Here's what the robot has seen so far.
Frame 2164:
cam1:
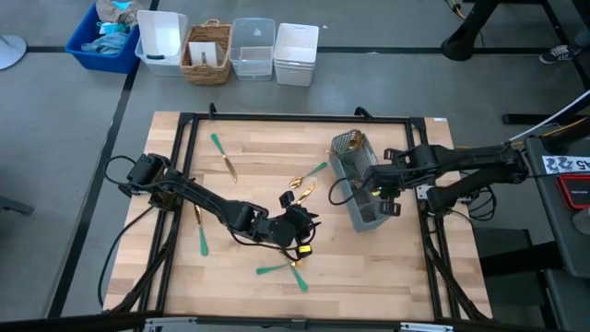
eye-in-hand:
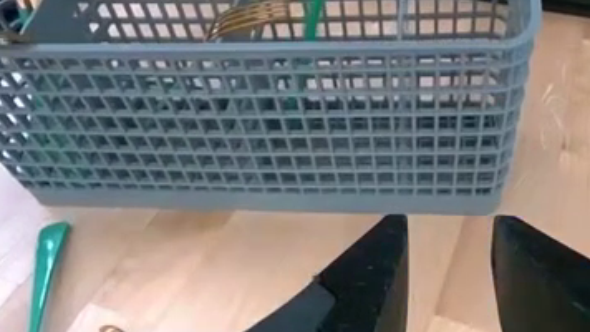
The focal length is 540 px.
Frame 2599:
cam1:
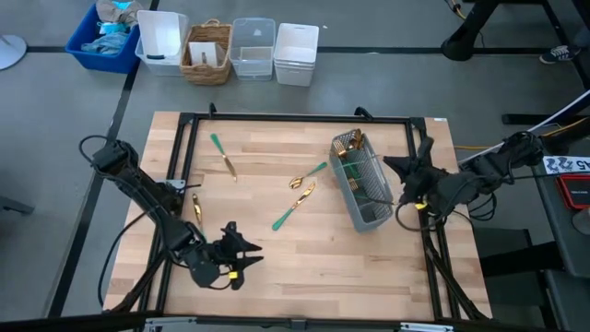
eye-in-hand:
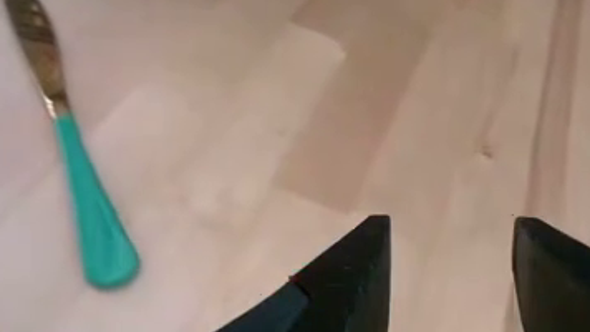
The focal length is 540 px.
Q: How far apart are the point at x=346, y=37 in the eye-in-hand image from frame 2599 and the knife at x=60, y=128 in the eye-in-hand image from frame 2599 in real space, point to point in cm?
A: Best guess: 18.9 cm.
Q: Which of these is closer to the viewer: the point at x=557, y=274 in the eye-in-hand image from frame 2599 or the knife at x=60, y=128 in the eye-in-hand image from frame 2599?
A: The point at x=557, y=274 in the eye-in-hand image from frame 2599, by the look of it.
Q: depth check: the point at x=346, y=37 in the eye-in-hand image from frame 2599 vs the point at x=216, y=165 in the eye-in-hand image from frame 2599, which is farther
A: The point at x=346, y=37 in the eye-in-hand image from frame 2599, it's more distant.
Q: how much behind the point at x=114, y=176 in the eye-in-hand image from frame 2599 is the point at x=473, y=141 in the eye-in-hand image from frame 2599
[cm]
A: 4.7 cm, approximately.
